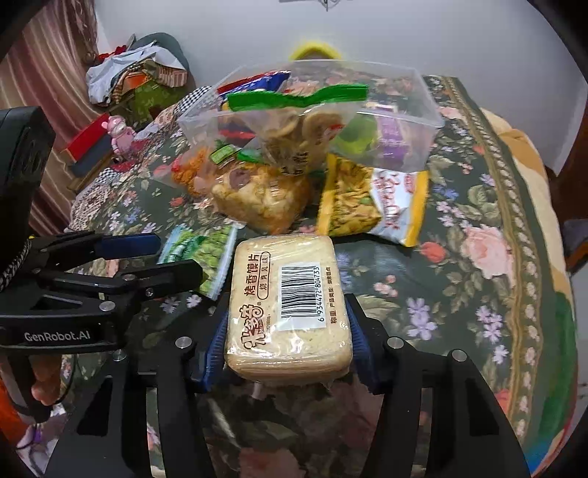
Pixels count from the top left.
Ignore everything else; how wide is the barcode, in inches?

0.8

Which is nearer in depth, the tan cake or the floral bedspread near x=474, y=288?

tan cake

